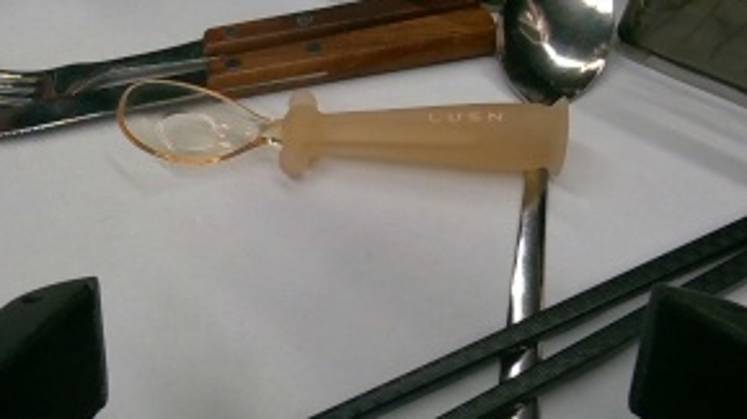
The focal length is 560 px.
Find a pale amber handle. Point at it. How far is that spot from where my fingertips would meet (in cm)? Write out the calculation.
Where the fingertips would meet: at (354, 289), depth: about 11.2 cm
Pale amber handle: at (494, 135), depth: about 14.8 cm
Forward = object depth - fingertip depth = 14.8 - 11.2 = 3.6 cm
Right of the fingertips: about 4.0 cm
Down from the fingertips: about -3.8 cm
Distance = sqrt(forward^2 + right^2 + down^2) = sqrt(3.6^2 + 4.0^2 + (-3.8)^2) = 6.6 cm
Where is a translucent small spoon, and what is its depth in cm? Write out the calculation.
Pixel: (189, 125)
Opposite edges: (119, 123), (566, 146)
Span in pixels = sqrt((566 - 119)^2 + (146 - 123)^2) = 448 px
Real span: about 13.8 cm
Distance from the camera = focal length * real span / span in pixels = 560 * 13.8 / 448 = 17.2 cm
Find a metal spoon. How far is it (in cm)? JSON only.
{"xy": [559, 3], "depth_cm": 17.2}
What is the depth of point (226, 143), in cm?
17.5
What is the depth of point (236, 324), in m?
0.139
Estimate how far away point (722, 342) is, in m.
0.070
